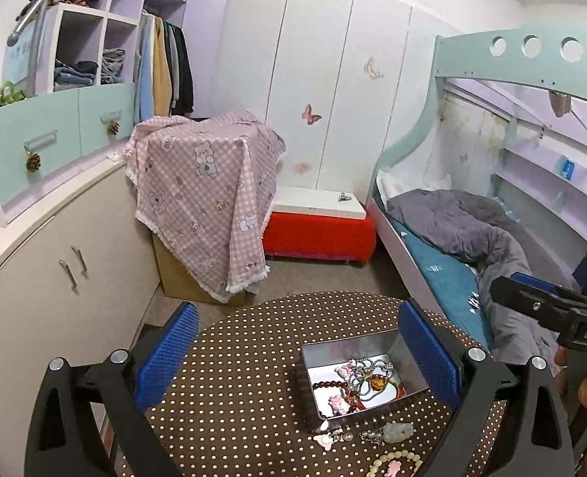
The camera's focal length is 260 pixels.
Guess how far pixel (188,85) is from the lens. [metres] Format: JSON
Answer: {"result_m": 1.125}
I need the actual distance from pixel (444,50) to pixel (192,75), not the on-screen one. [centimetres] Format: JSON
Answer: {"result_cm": 156.9}
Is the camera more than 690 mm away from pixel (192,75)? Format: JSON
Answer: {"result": true}
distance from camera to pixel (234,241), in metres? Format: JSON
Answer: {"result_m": 0.930}
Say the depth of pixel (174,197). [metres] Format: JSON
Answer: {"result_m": 0.918}
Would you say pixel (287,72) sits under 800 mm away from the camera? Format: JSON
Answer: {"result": false}
